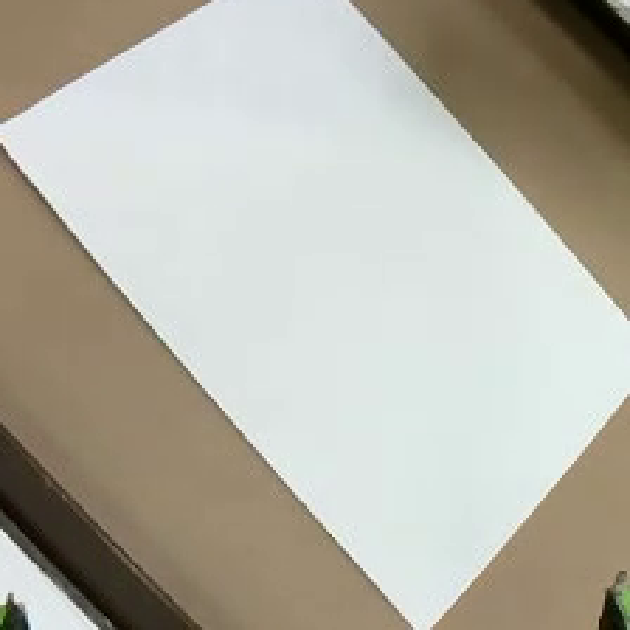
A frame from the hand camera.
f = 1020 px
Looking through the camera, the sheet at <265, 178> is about forty-eight centimetres away.
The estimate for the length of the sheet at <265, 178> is twenty-nine centimetres.
